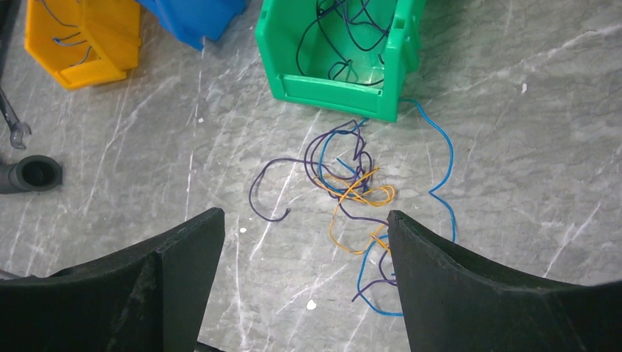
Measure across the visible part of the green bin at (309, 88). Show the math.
Physical size ≈ 12.9 cm
Edge pixels: (262, 60), (418, 60)
Apparent size = 418 - 262 = 156 px
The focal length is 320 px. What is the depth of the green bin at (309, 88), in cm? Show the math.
Depth = focal length * physical size / apparent size = 320 * 12.9 / 156 = 26.5 cm
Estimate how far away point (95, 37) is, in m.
0.374
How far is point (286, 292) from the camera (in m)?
0.319
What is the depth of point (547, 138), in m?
0.241
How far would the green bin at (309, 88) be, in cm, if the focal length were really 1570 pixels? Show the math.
Depth = focal length * physical size / apparent size = 1570 * 12.9 / 156 = 129.8 cm
